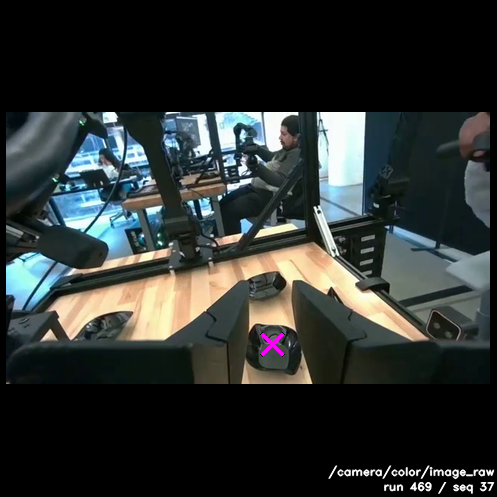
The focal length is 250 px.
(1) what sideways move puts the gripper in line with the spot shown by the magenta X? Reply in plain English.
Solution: Lining my fingers up with the spot shown by the magenta X takes a sideways move of 2.4 cm to the right.
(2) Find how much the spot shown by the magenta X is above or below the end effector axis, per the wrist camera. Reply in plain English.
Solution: In gripper coordinates, the vertical delta from the gripper's pointing axis to the spot shown by the magenta X is 20.5 cm down.
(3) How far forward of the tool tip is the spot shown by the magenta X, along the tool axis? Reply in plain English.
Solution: The forward distance from the fingertips along the gripper's pointing direction to the spot shown by the magenta X is 20.3 cm.
